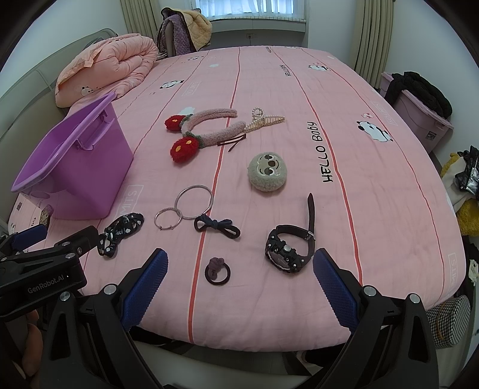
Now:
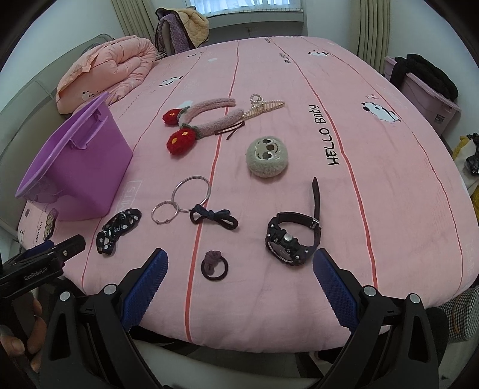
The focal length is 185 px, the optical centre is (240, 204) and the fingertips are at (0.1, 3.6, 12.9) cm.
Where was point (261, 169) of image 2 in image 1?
[263, 184]
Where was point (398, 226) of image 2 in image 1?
[383, 239]
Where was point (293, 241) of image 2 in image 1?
[291, 251]
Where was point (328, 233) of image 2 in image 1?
[320, 244]
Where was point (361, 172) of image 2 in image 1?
[352, 189]
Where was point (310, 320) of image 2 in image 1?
[303, 321]
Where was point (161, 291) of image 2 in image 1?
[163, 294]
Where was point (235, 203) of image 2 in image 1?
[236, 214]
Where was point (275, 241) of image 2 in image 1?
[275, 250]
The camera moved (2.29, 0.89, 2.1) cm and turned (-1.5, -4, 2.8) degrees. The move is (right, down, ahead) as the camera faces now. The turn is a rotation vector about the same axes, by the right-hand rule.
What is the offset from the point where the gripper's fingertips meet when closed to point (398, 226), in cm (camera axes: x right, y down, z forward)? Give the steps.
In image 1: (383, 239)
Lens distortion: too large to triangulate
Depth by eye ≈ 20.4 cm
Right of the camera ≈ 24.1 cm
Down from the camera ≈ 3.4 cm
From the fingertips = (right, down, depth) − fingertips = (24.1, 3.4, 20.4) − (0.1, 3.6, 12.9) = (24.0, -0.2, 7.5) cm
Between the fingers? no
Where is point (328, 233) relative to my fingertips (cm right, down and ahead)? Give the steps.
In image 1: (320, 244)
Lens distortion: small
With the camera's turn undone = (320, 244) rotated by (1.5, 4, -2.8) degrees = (337, 236)
Parallax in x = 337 − 328 = 9 px, too small to triangulate
Depth by eye ≈ 22.7 cm
Right of the camera ≈ 11.8 cm
Down from the camera ≈ 3.9 cm
From the fingertips = (right, down, depth) − fingertips = (11.8, 3.9, 22.7) − (0.1, 3.6, 12.9) = (11.7, 0.3, 9.8) cm
Between the fingers? no
